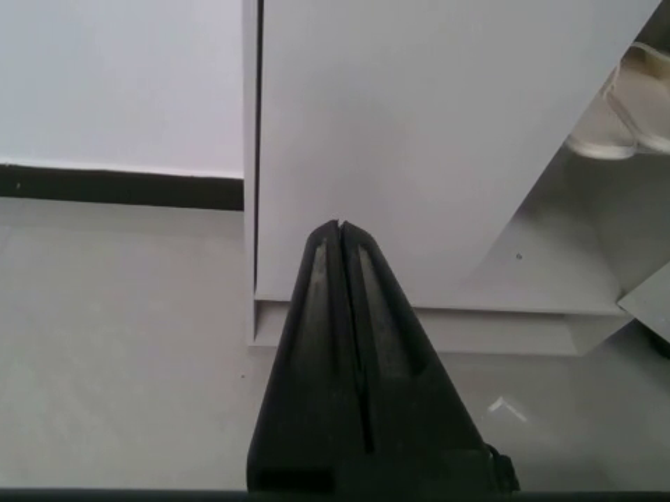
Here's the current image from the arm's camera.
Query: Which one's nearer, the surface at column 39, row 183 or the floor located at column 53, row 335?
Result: The floor located at column 53, row 335 is nearer the lens.
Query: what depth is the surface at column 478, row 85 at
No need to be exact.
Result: I'd say 33 cm.
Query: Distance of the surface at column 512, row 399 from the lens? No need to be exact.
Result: 67 cm, roughly.
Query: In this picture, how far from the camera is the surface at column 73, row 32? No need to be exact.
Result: Somewhere near 53 cm.
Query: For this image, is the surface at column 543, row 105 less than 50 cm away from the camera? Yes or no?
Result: yes
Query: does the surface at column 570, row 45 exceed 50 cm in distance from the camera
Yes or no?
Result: no
